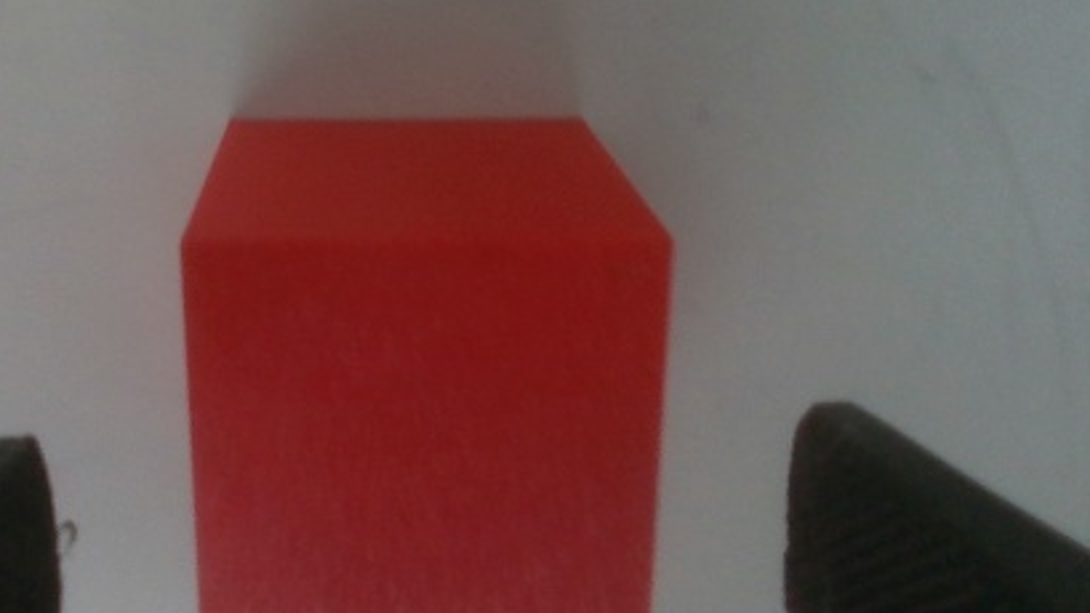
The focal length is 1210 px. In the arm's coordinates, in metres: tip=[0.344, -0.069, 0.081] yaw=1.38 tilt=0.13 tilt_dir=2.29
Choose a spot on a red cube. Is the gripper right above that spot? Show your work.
Red cube: pixel (425, 382)
Spot straight below the gripper: (428, 510)
Error right in the image: about 0.000 m
Error up in the image: about 0.014 m
Image right, in the arm's axes = (cos(yaw), sin(yaw)) = (cos(1.38), sin(1.38)) = (0.190, 0.982)
Image up, in the arm's axes = (-sin(yaw), cos(yaw)) = (-0.982, 0.190)
Move = error right * image right + error up * image up = 0.000 * (0.190, 0.982) + 0.014 * (-0.982, 0.190) = (-0.014, 0.003) m
Target = tip + move = (0.344, -0.069) + (-0.014, 0.003) = (0.330, -0.066) m
Distance to move = sqrt((-0.014)^2 + 0.003^2) = 0.014 m
Lined up (within 0.02 m)? 0.014 < 0.02, so yes
